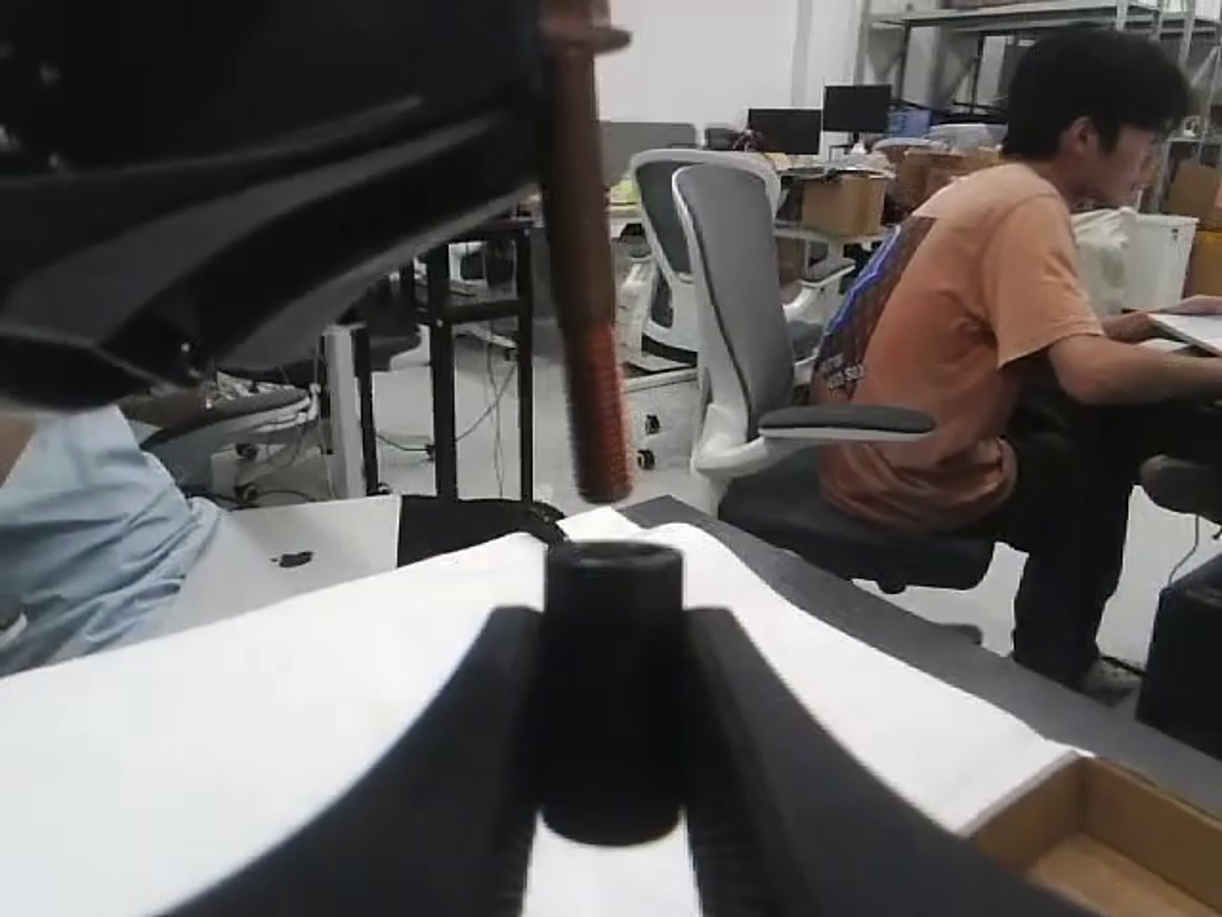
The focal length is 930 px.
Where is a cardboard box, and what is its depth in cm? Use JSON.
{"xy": [842, 205], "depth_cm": 332.7}
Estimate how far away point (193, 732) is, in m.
0.532
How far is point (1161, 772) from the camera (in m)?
0.511
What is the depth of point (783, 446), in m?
1.428
